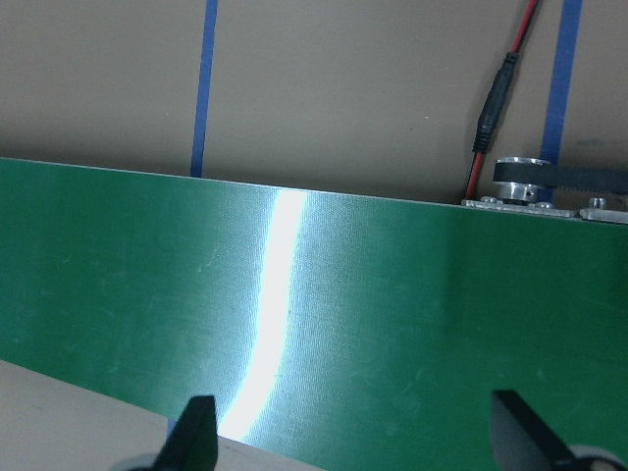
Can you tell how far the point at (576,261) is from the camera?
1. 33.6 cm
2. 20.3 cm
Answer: 2
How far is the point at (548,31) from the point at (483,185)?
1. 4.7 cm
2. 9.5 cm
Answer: 2
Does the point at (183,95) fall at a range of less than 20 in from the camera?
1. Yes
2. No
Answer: 1
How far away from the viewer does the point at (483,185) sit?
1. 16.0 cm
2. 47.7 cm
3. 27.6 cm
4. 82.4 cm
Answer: 3
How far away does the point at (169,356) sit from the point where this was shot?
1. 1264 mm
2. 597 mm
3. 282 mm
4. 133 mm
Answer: 3
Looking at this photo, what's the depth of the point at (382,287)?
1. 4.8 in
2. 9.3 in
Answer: 2
